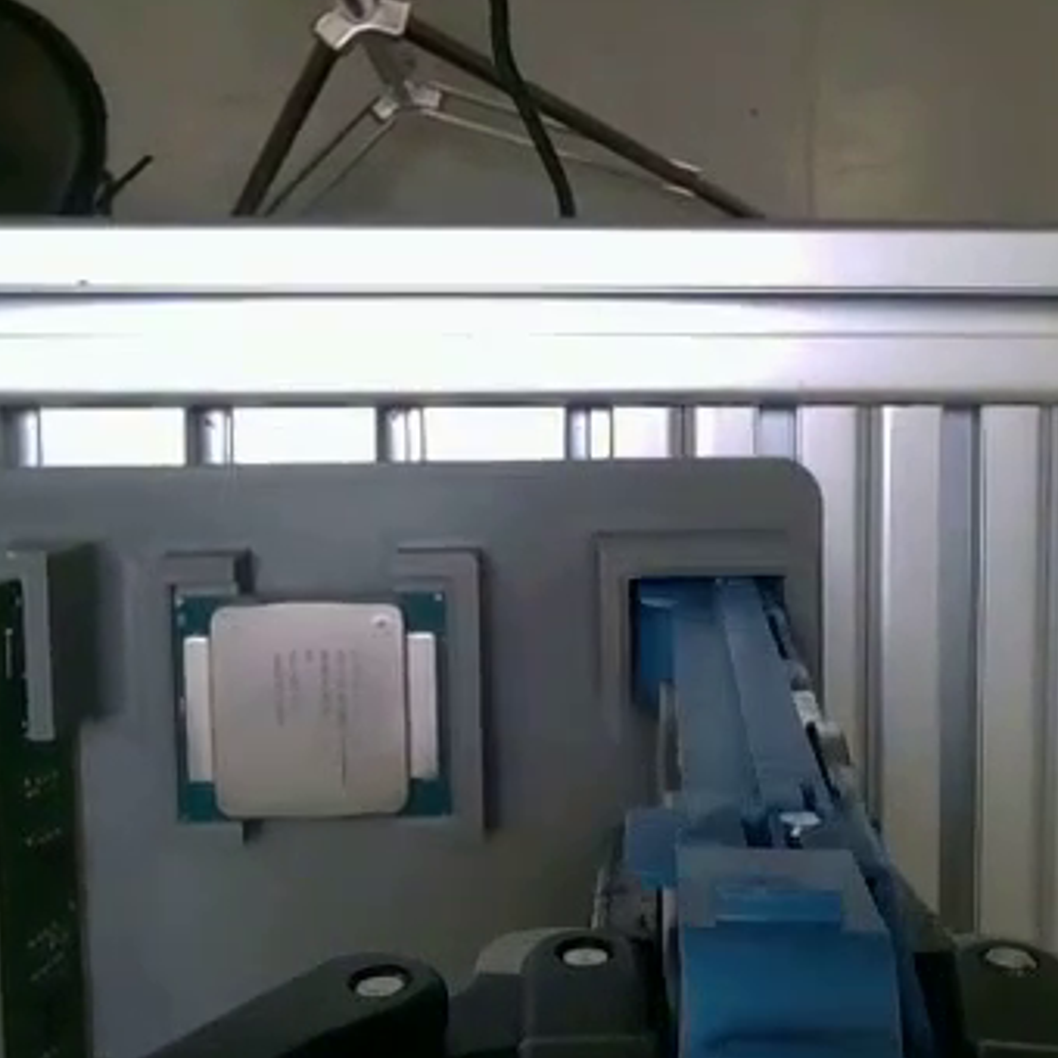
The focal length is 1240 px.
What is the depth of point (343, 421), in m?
0.259
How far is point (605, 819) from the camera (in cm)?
24.9
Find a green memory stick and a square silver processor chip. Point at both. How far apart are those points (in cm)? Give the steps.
Green memory stick: pixel (35, 857), depth ≈ 23.5 cm
Square silver processor chip: pixel (306, 707), depth ≈ 23.9 cm
Difference across the image ≈ 5.9 cm
Depth difference = 23.9 - 23.5 = 0.4 cm
Total distance = sqrt(difference across the image^2 + depth difference^2) = sqrt(5.9^2 + 0.4^2) = 5.9 cm
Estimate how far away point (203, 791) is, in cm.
24.1
